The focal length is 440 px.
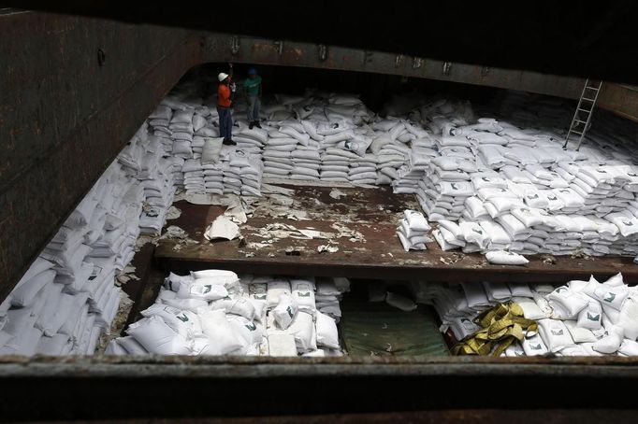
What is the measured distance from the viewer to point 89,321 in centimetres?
391

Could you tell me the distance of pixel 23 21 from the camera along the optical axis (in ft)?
6.51

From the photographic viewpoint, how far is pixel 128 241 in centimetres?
498

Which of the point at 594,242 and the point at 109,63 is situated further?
the point at 594,242

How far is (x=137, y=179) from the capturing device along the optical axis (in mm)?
5711

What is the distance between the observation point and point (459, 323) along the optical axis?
6469mm

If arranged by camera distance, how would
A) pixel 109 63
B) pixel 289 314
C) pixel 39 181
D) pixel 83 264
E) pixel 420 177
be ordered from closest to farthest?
pixel 39 181 → pixel 109 63 → pixel 83 264 → pixel 289 314 → pixel 420 177

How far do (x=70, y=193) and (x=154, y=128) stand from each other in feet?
14.0

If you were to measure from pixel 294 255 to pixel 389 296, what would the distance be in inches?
78.8

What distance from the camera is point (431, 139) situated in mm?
7980

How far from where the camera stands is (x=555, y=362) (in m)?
1.31

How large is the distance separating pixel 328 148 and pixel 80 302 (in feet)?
15.7

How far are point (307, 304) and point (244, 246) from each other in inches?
44.1

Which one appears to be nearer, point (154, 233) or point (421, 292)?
point (154, 233)

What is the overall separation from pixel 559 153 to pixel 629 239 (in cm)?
168

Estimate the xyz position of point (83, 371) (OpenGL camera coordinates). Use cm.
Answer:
(-57, -39, -108)

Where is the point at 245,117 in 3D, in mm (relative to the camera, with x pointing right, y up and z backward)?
(-1315, 1701, -7961)

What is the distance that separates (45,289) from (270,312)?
245 centimetres

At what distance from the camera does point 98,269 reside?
4.24 meters

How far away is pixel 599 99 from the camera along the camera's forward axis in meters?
7.41

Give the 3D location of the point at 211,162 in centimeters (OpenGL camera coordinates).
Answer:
(-163, 75, -677)

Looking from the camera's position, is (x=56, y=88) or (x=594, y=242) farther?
(x=594, y=242)

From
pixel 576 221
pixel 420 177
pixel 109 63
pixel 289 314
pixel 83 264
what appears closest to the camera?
pixel 109 63
